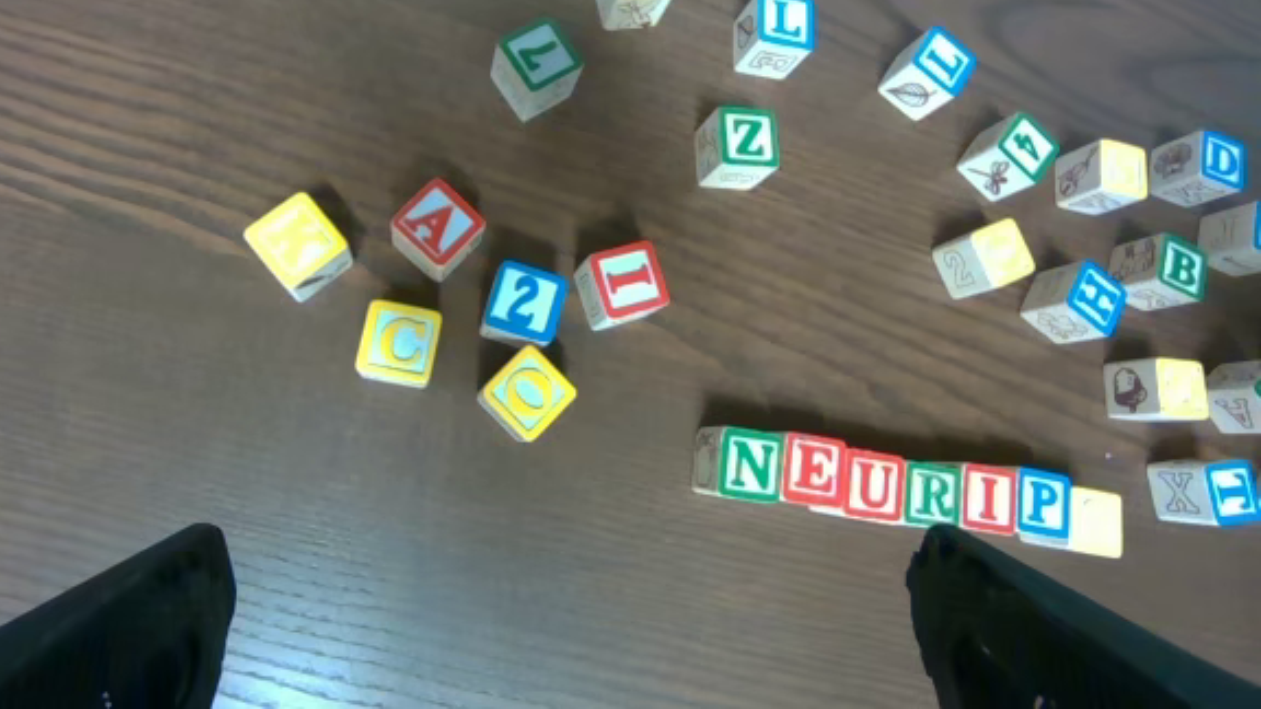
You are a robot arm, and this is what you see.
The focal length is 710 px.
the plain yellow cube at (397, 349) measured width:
1.2 in
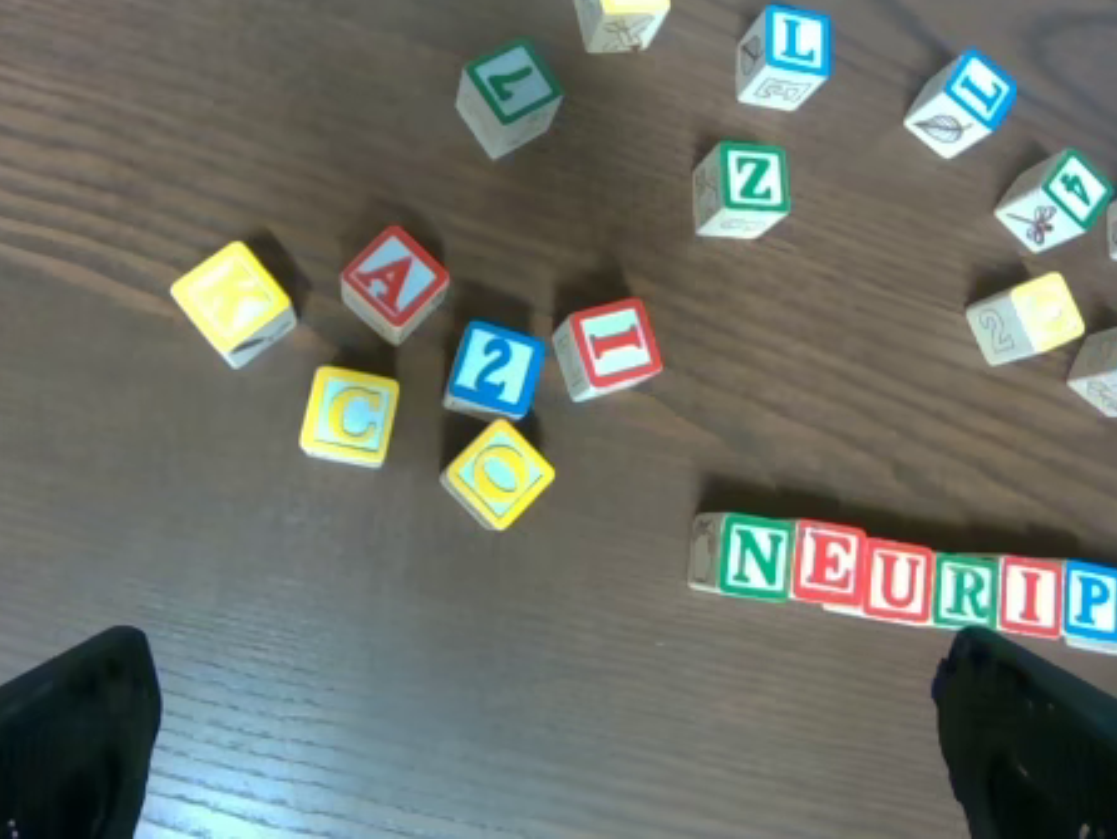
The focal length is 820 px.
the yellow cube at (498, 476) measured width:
1.2 in
